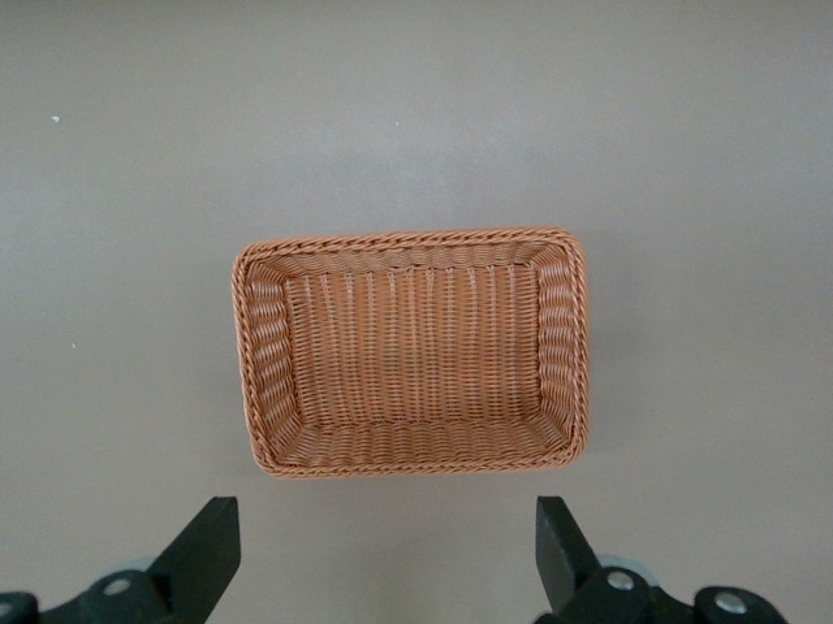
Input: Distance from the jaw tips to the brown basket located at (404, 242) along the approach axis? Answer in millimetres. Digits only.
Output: 335
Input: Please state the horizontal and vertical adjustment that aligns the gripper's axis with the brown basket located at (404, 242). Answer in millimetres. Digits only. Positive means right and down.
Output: -6, -106
